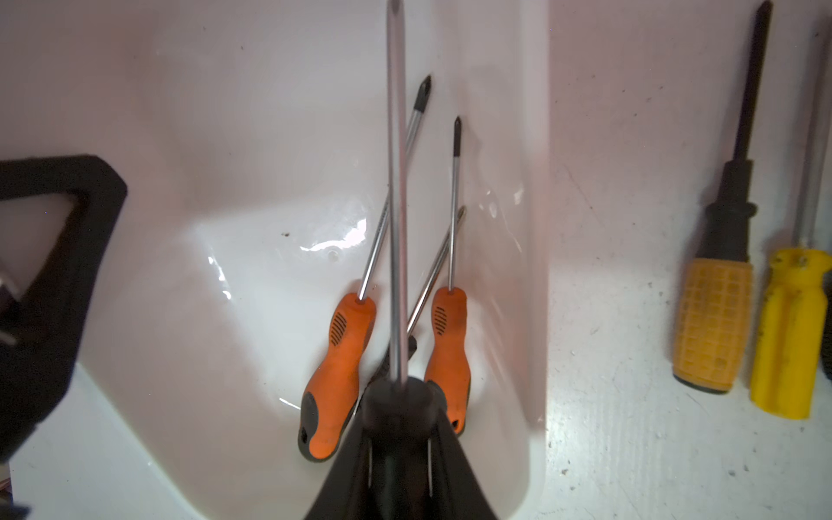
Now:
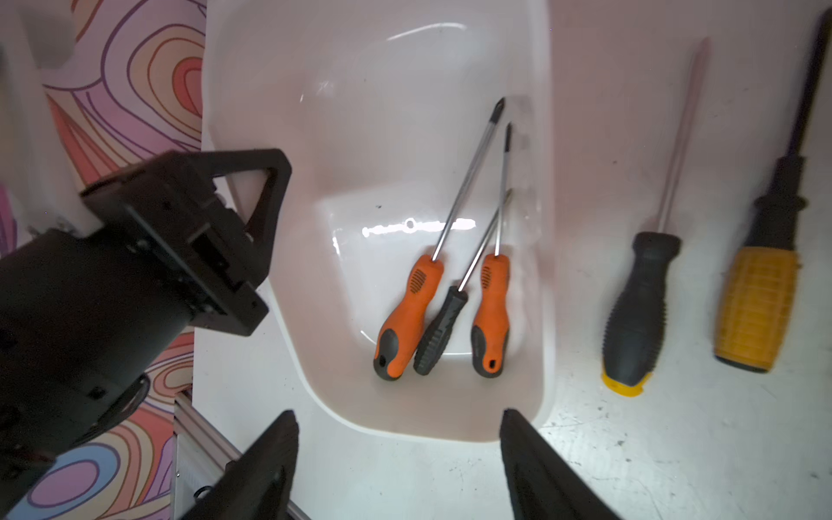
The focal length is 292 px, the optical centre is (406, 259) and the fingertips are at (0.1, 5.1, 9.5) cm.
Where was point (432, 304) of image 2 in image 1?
[368, 355]
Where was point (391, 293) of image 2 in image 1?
[315, 343]
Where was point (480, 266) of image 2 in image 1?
[430, 305]
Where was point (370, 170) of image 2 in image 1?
[265, 181]
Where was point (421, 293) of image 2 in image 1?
[344, 345]
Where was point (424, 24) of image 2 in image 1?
out of view
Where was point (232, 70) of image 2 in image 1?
out of view
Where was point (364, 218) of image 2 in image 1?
[266, 251]
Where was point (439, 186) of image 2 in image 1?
[367, 201]
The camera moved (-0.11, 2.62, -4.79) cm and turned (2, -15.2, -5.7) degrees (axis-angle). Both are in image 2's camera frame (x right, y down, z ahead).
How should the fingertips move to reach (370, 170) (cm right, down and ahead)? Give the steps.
Match in image 1: (265, 181)
Lens distortion: small, but non-square pixels can throw off triangulation
Estimated depth ≈ 21.9 cm
Right of the camera ≈ -2.7 cm
Down from the camera ≈ -6.2 cm
From the fingertips = (right, down, depth) − fingertips = (-2.7, -6.2, 21.9) − (0.1, 5.1, 9.5) = (-2.8, -11.3, 12.4) cm
Is that point where the fingertips would close? no
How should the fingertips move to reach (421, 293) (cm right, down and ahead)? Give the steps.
Match in image 1: (344, 345)
Lens distortion: small
Corrected for the turn = (344, 345) rotated by (-2, 15.2, 5.7) degrees = (413, 351)
Shift in y = 351 − 293 = 58 px
Pixels from centre = 351 − 259 = 92 px
Depth = (focal length × move down − pixels from centre × move ahead) ÷ shift = (292 × 2.62 − 92 × (-4.79)) ÷ 58 = (765.04 − (-440.68)) ÷ 58 = 1205.72 ÷ 58 = 20.8 cm
Right of the camera = (x − centre x) × depth ÷ focal length = (421 − 406) × 20.8 ÷ 292 = 1.1 cm
Down from the camera = (y − centre y) × depth ÷ focal length = (293 − 259) × 20.8 ÷ 292 = 2.4 cm
From the fingertips = (right, down, depth) − fingertips = (1.1, 2.4, 20.8) − (0.1, 5.1, 9.5) = (1.0, -2.7, 11.3) cm
Is that point where the fingertips would close? no
